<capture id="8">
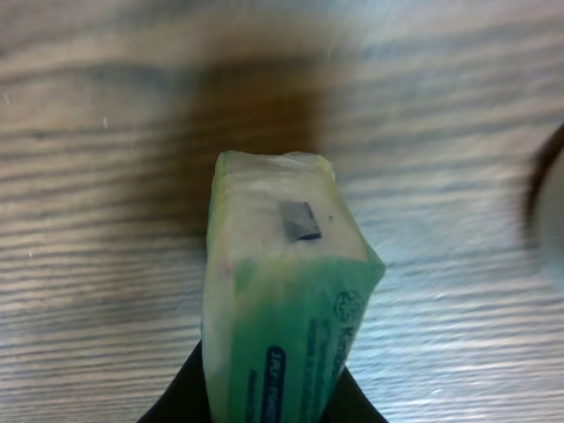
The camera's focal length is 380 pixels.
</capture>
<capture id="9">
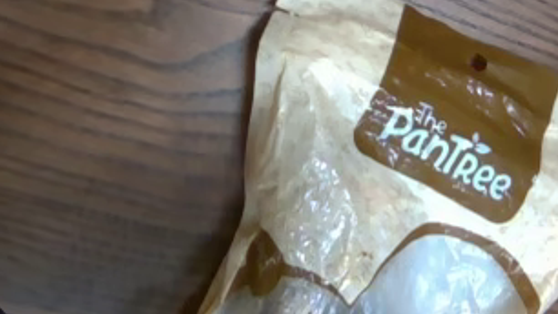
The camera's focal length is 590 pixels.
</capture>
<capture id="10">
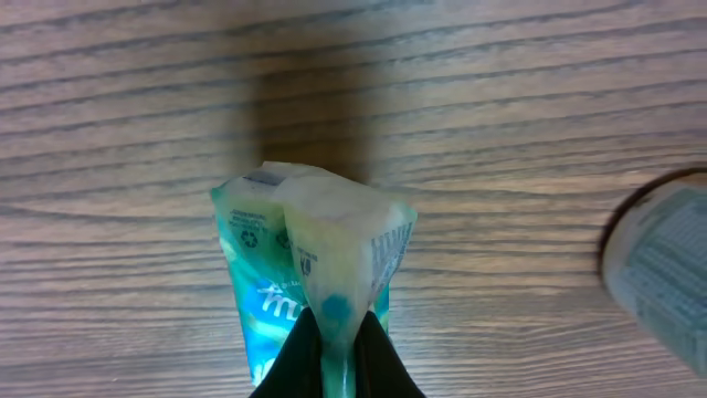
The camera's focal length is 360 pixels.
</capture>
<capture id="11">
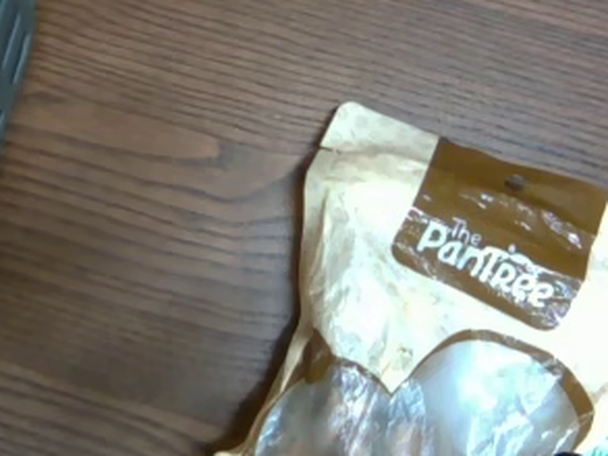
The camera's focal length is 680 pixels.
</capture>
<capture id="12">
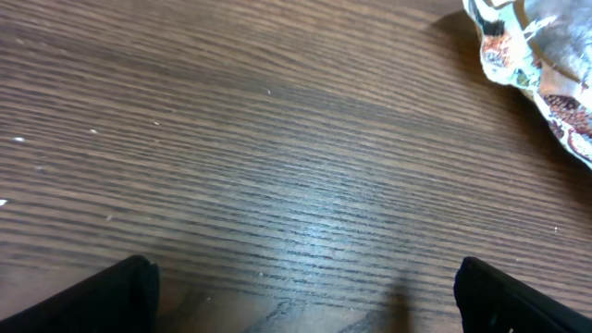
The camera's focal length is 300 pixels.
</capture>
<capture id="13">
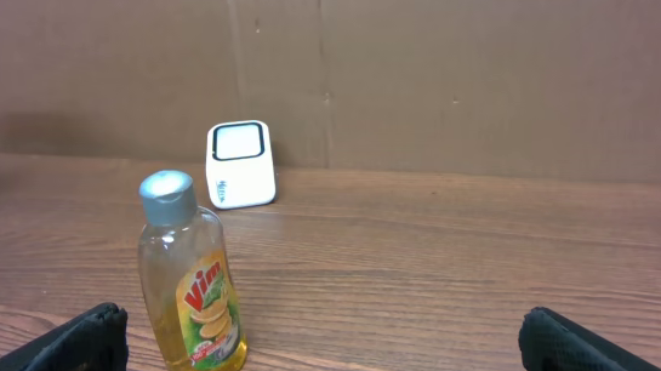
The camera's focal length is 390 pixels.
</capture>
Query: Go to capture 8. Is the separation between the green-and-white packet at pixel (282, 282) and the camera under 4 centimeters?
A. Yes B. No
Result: B. No
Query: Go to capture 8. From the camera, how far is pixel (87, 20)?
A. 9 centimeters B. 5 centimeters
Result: A. 9 centimeters
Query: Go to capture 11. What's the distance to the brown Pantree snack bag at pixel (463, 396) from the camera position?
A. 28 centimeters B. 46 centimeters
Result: A. 28 centimeters
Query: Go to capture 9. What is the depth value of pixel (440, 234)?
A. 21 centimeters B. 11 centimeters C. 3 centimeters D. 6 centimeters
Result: A. 21 centimeters
